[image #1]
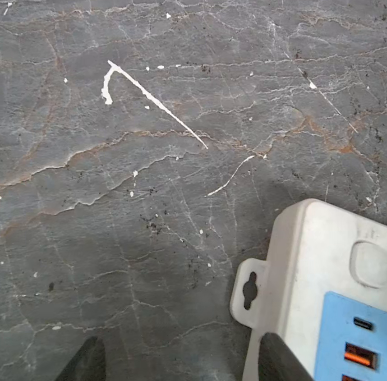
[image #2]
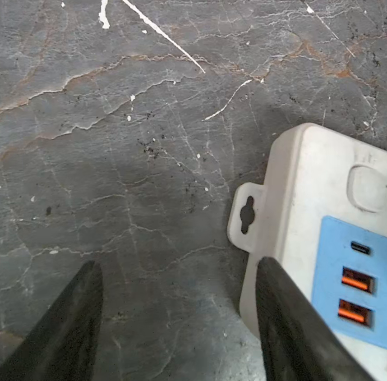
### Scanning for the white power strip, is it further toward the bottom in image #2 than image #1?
No

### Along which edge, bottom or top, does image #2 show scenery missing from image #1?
Bottom

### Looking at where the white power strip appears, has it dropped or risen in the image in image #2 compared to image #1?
Risen

